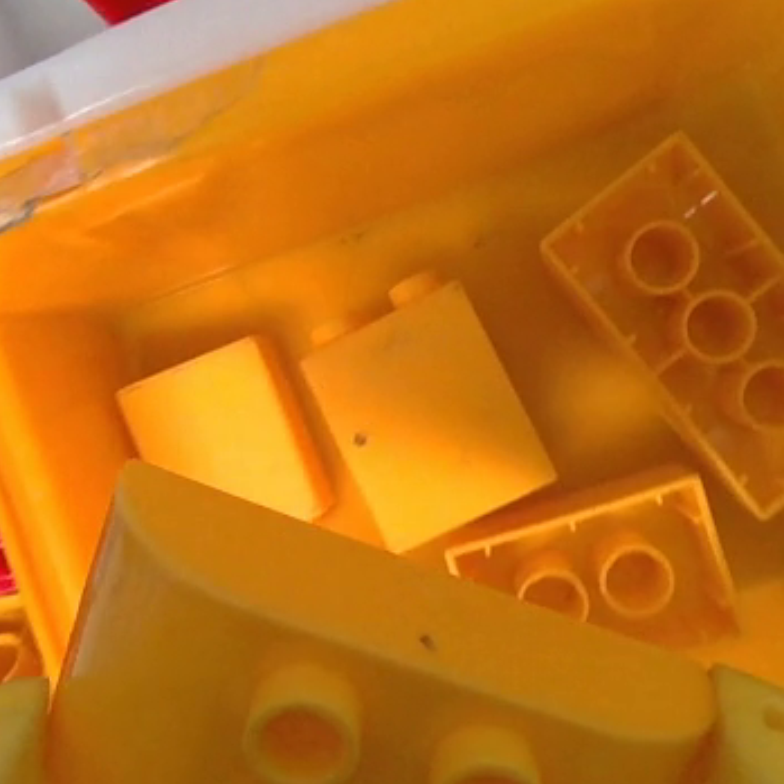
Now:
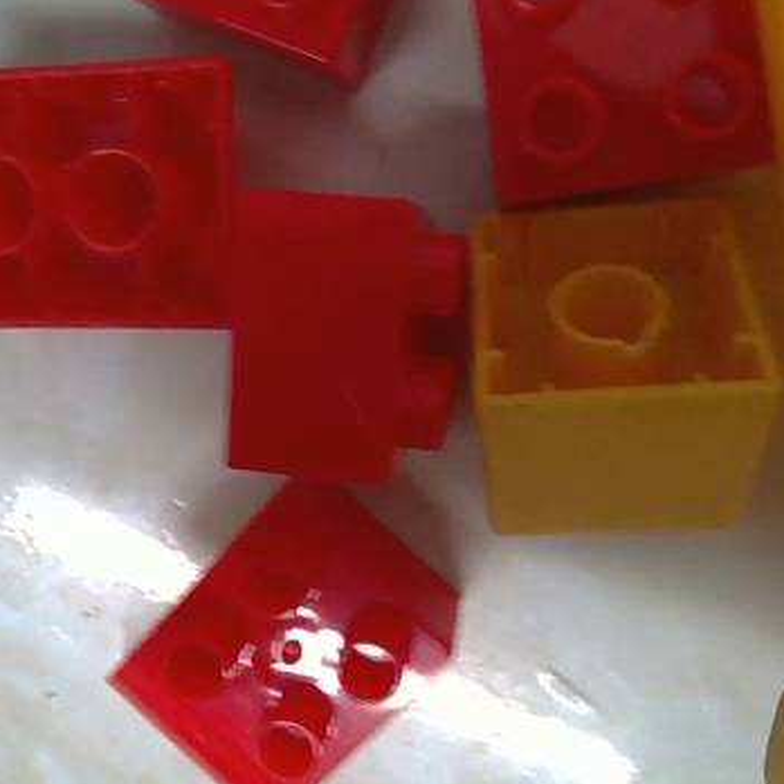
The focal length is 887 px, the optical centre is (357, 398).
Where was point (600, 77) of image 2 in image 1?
out of view
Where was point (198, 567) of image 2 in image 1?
out of view
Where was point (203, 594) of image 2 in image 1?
out of view
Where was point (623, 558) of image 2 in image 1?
out of view
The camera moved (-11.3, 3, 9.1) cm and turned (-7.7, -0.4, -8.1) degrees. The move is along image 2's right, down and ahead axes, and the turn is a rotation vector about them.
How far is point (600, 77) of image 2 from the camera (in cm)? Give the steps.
Match in image 1: out of view, so can't triangulate
Depth: about 10.0 cm
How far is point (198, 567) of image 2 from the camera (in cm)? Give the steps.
Match in image 1: out of view, so can't triangulate
Depth: about 13.9 cm
